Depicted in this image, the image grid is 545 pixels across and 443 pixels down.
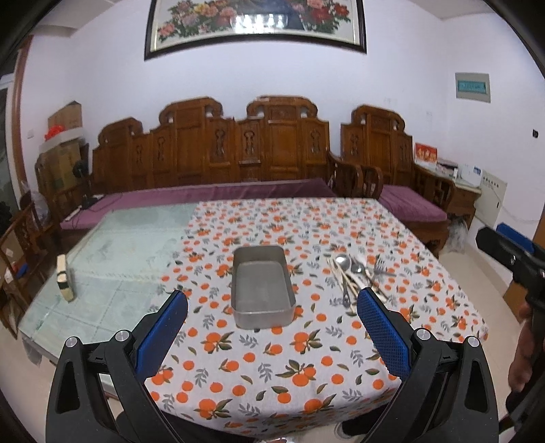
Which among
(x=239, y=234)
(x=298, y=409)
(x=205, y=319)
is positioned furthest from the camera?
(x=239, y=234)

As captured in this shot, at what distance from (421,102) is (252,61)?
60.19 inches

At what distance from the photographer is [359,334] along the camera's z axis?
1.161ft

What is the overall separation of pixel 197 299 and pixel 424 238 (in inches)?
53.77

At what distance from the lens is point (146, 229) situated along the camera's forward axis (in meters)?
0.711

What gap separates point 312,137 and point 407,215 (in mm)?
872

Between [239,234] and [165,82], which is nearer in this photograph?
[239,234]

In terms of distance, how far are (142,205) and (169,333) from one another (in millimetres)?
1374

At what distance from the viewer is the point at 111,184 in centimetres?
142.9

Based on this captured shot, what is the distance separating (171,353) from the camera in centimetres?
31.0

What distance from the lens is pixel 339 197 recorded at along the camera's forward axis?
1.245 metres

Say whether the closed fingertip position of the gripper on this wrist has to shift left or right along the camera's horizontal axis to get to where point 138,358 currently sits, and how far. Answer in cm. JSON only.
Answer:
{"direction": "left", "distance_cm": 5.1}

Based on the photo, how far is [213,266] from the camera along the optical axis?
21.04 inches

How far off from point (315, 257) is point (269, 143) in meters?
1.132

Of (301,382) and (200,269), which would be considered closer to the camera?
(301,382)

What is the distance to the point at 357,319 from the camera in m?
0.386

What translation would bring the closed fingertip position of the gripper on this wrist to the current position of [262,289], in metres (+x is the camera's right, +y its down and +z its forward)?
(-0.022, 0.098, 0.335)

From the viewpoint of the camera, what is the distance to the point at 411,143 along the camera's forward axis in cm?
142.6

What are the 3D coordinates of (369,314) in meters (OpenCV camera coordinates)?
(0.051, 0.043, 0.095)

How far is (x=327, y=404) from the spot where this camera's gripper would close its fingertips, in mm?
276

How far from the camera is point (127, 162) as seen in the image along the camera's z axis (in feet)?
4.575

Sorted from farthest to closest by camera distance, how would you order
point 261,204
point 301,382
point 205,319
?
point 261,204, point 205,319, point 301,382

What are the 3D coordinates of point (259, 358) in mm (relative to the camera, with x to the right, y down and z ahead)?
(-22, 222, 320)

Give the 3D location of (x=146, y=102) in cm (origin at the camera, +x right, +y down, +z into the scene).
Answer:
(-103.1, -105.9, 124.7)

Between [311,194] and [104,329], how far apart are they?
4.089 ft

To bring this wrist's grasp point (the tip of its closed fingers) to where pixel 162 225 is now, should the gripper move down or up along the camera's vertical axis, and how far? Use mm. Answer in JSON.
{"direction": "up", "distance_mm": 59}

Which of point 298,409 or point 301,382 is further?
point 301,382
